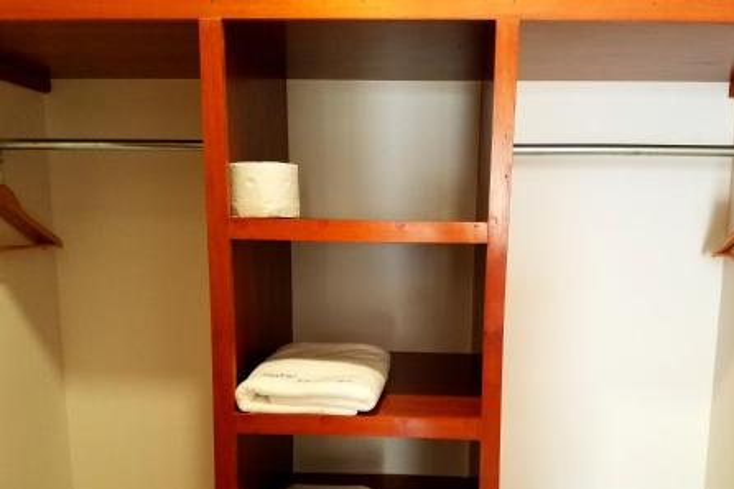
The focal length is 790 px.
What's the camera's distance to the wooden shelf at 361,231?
I'd say 4.1 ft.
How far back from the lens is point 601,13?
3.9 ft, roughly.
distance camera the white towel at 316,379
Looks like 4.3 ft.
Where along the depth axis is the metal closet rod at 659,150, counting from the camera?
Roughly 4.9 ft.
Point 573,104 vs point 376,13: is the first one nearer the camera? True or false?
False
